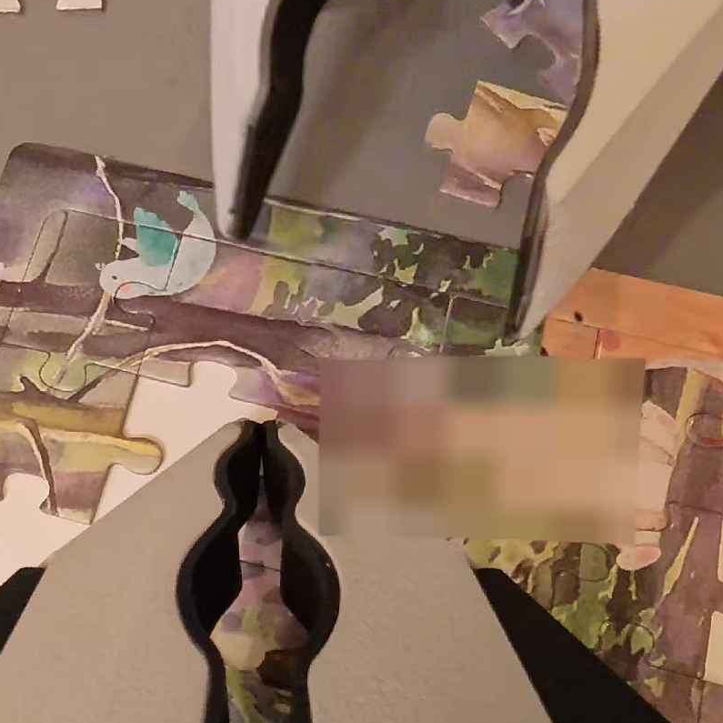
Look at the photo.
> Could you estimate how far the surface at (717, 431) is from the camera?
Its depth is about 165mm.
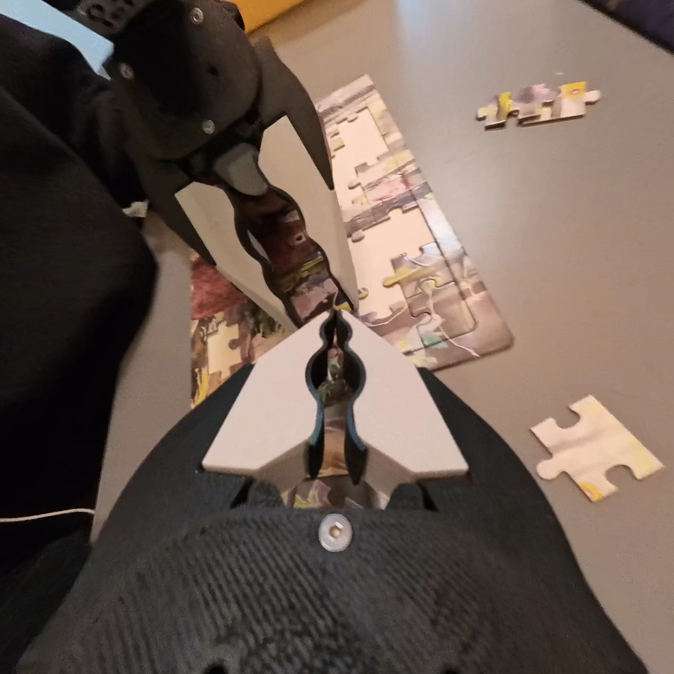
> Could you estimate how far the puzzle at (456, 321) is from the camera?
Its depth is about 166mm.
